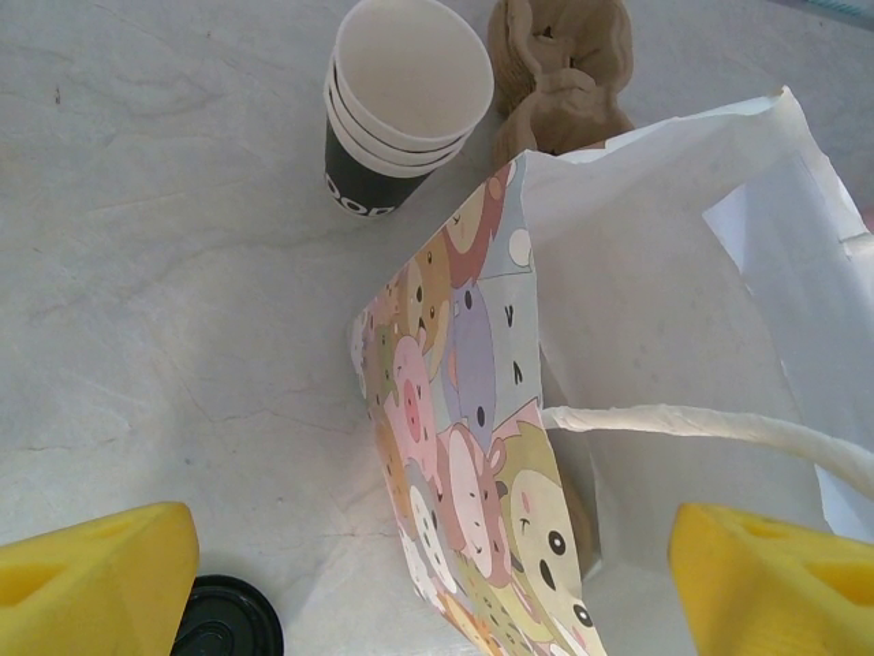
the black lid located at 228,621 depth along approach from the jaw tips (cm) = 14
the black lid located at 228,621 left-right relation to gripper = left
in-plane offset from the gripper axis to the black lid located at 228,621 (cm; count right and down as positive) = -12, 22
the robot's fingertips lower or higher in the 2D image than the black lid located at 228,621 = higher
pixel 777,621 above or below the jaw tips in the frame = below
